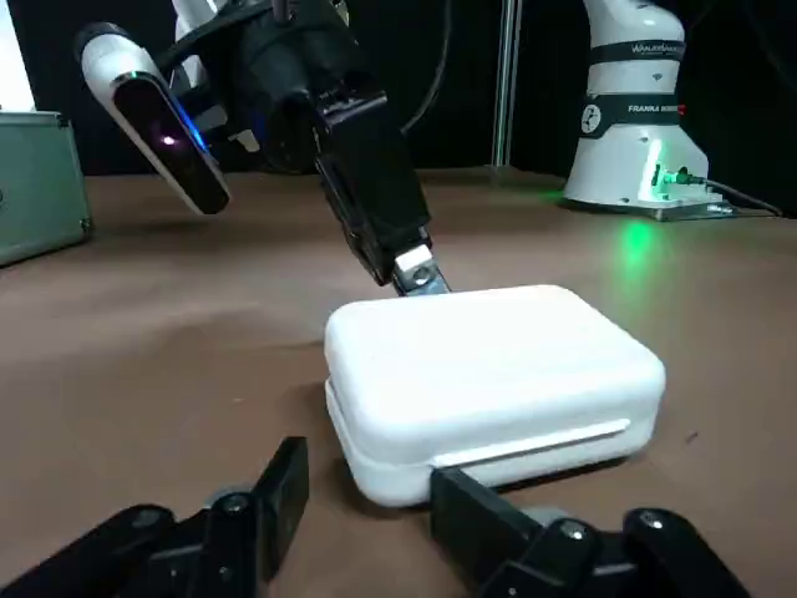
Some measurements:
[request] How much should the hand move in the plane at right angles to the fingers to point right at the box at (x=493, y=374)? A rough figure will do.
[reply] Roughly 4 cm to the right and 3 cm up.
